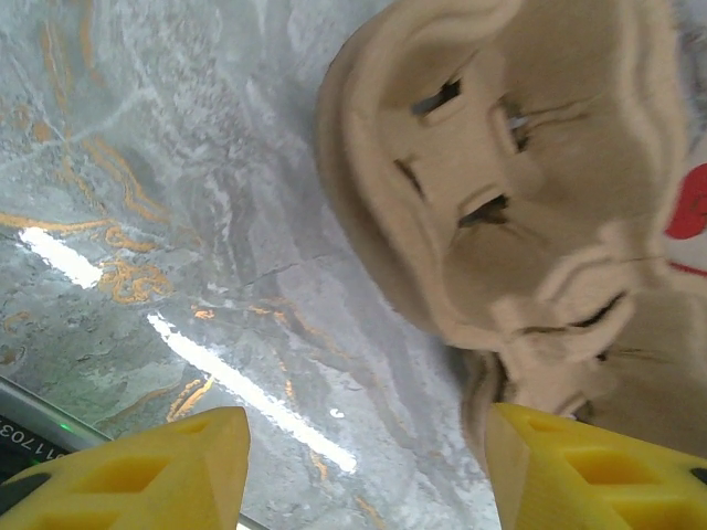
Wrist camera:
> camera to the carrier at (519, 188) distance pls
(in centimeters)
16.7 centimeters.
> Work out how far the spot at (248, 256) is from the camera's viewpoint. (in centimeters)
Roughly 16.4 centimeters.
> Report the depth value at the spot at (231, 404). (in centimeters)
Depth: 17.6 centimeters.
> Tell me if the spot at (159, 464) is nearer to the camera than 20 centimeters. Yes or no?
Yes.
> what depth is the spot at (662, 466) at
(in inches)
About 2.5 inches from the camera.
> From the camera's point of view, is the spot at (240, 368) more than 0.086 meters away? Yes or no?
Yes.
